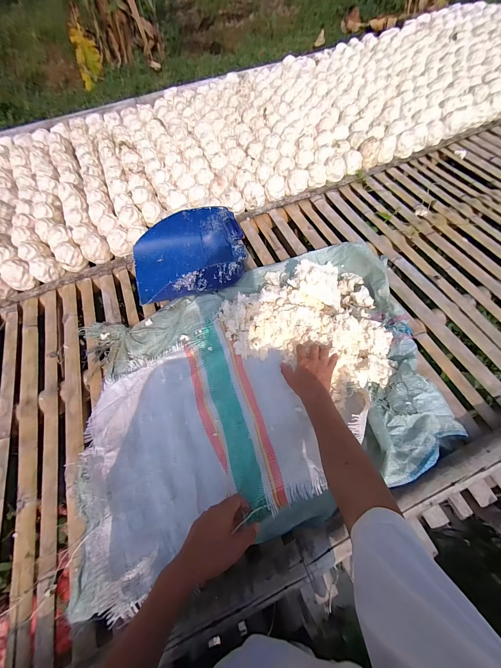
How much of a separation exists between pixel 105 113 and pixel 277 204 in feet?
3.29

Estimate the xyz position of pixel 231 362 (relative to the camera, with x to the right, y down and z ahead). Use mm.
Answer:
(-50, 75, 692)

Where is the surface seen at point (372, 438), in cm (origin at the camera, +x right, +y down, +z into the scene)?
(26.2, 22.4, 56.1)

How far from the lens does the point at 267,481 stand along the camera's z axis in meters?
0.51

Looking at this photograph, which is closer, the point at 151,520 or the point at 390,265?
the point at 151,520

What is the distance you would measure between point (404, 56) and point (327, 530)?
6.691 feet

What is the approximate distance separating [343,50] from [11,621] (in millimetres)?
2452

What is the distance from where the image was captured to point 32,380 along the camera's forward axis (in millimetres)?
715

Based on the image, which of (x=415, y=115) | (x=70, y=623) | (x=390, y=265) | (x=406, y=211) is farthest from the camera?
(x=415, y=115)

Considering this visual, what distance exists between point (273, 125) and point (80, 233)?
92.2 centimetres

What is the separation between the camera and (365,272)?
0.78m

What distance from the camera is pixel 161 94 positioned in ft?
4.32

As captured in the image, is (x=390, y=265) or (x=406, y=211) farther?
(x=406, y=211)

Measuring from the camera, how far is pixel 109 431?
23.07 inches

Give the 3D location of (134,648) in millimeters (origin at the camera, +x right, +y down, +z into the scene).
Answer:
(-138, 374, 312)

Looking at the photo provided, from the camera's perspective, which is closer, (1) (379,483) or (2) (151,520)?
(1) (379,483)

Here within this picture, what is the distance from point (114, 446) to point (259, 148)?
1.17 m

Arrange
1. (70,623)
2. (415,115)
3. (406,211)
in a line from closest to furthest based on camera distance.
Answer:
1. (70,623)
2. (406,211)
3. (415,115)

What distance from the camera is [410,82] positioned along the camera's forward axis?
3.936 ft

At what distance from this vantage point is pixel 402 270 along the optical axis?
2.678 feet

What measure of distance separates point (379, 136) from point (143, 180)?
94.5 cm

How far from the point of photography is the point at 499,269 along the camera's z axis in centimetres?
78.2

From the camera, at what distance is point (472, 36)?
1.34 metres
